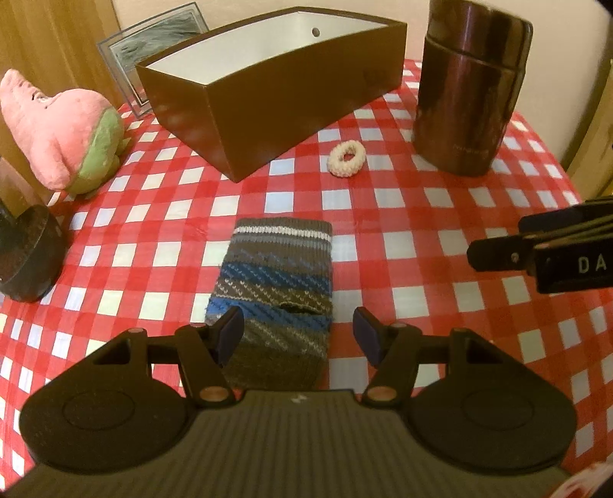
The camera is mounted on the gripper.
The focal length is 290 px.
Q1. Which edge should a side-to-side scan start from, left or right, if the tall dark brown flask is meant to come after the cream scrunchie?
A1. left

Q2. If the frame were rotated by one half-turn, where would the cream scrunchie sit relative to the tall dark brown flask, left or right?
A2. right

